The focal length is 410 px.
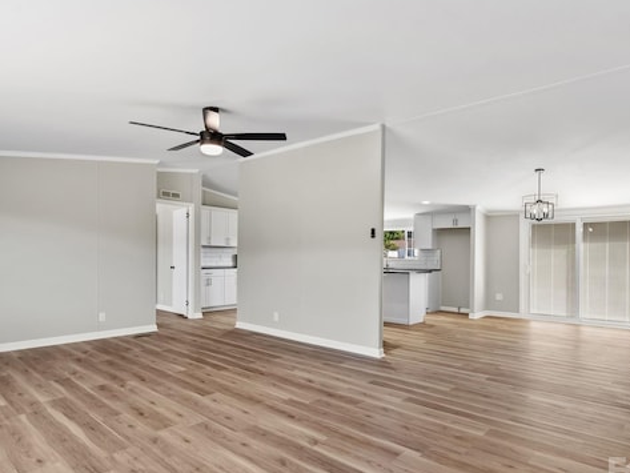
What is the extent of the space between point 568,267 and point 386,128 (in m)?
5.72

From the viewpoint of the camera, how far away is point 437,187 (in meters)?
7.09

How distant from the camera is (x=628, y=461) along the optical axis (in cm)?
237

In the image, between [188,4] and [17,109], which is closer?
[188,4]

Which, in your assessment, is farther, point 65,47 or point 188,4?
point 65,47

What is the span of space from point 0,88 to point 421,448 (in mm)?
4338

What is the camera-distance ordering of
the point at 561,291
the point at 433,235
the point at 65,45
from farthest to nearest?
the point at 433,235 → the point at 561,291 → the point at 65,45

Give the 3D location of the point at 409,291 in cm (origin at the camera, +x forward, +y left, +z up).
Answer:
(710, -167, -97)

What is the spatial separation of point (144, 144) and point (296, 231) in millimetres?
2276

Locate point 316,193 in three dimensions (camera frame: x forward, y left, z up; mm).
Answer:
(5466, -23, 563)

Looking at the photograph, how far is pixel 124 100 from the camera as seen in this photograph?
3873mm

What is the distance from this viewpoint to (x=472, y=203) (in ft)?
27.3

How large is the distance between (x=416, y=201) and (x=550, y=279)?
10.4ft

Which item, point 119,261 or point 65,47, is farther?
point 119,261

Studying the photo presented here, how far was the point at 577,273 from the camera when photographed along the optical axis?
791 cm

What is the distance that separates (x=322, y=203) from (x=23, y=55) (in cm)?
337

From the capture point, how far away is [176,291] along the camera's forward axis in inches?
317

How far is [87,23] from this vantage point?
257cm

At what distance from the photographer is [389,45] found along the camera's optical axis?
2.88 metres

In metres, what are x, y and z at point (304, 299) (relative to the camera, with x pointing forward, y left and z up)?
(5.53, 0.14, -0.86)

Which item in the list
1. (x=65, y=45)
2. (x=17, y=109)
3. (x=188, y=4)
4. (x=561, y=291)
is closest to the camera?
(x=188, y=4)

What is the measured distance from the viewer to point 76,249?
572 centimetres

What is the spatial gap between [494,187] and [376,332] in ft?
12.3
